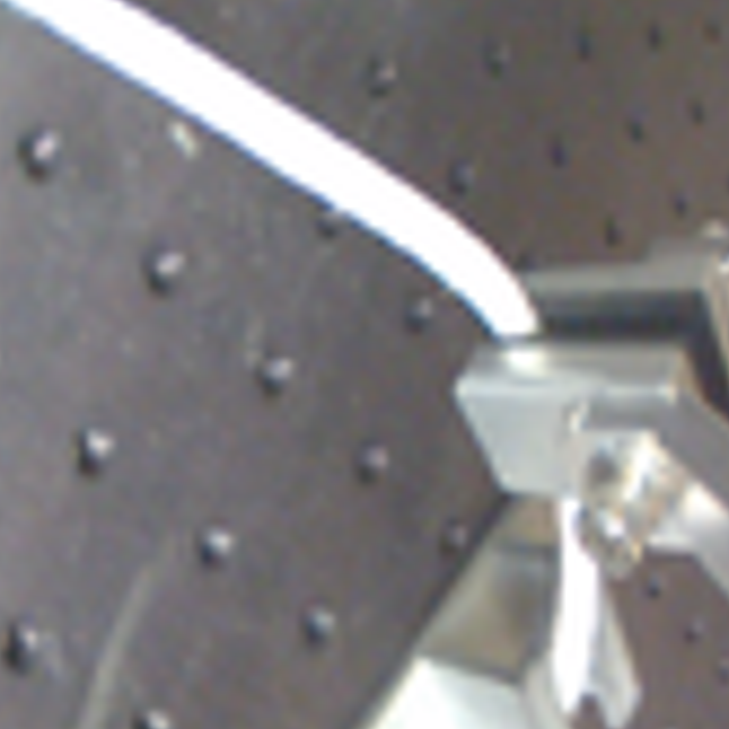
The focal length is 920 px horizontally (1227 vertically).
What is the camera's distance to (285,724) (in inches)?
6.13

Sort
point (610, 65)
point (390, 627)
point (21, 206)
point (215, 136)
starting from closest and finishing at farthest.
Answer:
point (21, 206)
point (215, 136)
point (390, 627)
point (610, 65)

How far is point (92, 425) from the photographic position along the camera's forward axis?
134 millimetres

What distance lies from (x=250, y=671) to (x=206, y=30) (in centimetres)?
8.1

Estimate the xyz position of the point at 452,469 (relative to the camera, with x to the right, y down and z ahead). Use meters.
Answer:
(0.018, 0.016, 0.183)

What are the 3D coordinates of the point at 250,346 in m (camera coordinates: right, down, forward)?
(-0.019, -0.002, 0.153)

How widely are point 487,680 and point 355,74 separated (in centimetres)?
8.7

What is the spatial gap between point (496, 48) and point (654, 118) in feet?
0.208

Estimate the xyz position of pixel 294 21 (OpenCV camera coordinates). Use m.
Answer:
(-0.012, -0.046, 0.161)

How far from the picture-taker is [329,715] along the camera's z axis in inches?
6.38

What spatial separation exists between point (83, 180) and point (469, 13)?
93 mm

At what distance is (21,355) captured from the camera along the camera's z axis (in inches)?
5.01

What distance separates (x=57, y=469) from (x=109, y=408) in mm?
11

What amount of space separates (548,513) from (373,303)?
0.057 m

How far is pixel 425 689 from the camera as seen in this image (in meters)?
0.174

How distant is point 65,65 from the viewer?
132 mm

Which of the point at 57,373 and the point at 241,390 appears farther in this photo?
the point at 241,390

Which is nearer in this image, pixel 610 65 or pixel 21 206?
pixel 21 206

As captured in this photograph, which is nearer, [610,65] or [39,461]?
[39,461]

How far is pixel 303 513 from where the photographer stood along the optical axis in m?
0.159

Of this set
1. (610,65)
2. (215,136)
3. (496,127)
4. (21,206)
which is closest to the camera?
(21,206)

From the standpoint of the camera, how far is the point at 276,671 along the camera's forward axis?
0.155 meters

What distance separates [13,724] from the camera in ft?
0.408
